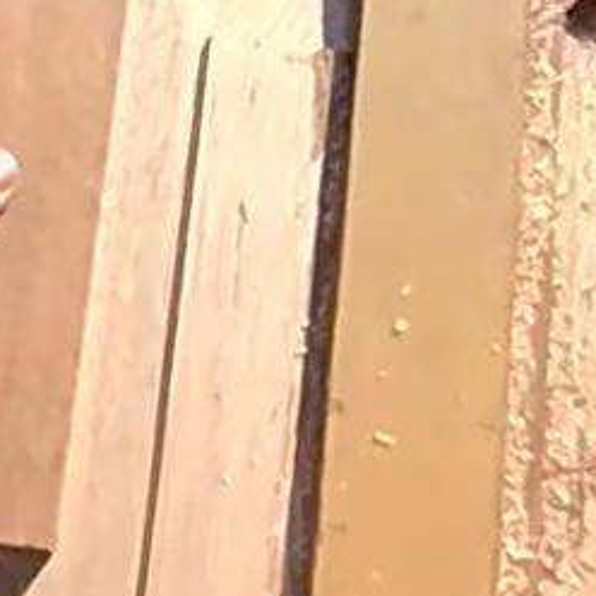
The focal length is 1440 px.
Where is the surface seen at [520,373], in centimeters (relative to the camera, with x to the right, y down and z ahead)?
(7.9, 2.7, 53.0)

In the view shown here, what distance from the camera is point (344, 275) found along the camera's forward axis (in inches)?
20.40

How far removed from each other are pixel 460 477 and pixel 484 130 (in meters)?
0.126

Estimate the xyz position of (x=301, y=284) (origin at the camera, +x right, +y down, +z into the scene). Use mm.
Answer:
(1, -5, 525)

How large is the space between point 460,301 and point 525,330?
0.097 ft

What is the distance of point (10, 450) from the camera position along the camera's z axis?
0.493 meters

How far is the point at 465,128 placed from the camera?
0.535 meters

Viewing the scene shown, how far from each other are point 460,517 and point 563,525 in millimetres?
44

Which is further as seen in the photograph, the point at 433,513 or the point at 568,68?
the point at 568,68

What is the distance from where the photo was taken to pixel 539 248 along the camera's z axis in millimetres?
543

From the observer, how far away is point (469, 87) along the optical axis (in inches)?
21.16

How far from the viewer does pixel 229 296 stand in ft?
1.710

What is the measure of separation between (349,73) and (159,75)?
0.072m

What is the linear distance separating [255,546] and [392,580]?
0.155 feet

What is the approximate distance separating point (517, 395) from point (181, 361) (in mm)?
121

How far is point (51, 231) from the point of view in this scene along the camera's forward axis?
510 mm

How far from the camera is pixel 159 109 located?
1.777 ft

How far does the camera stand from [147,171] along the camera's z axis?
0.536m

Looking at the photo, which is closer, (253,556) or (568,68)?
(253,556)

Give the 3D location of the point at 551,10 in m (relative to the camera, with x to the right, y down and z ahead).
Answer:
(0.097, -0.110, 0.563)
